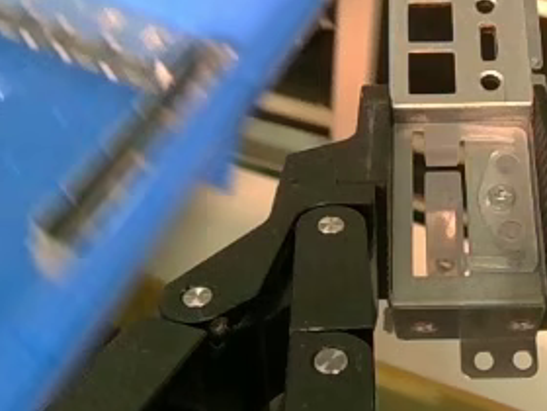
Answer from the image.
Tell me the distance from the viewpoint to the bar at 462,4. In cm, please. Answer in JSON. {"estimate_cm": 16.3}
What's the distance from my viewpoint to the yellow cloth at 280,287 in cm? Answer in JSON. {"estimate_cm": null}
